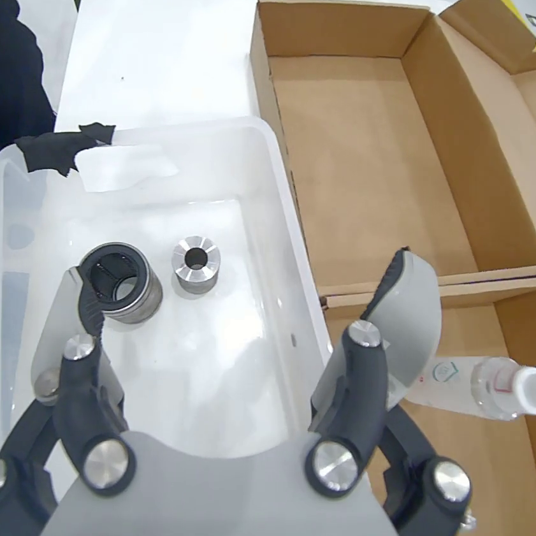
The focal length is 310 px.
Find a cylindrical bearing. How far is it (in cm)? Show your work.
Position in the image: (195, 259)
Edges: (172, 264), (220, 264)
Span in pixels = 220 - 172 = 48 px
Physical span ≈ 3.7 cm
Distance = focal length × physical span / span in pixels = 310 × 3.7 / 48 = 23.9 cm
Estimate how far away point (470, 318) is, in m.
0.28
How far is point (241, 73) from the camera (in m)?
0.36
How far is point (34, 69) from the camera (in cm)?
53.3
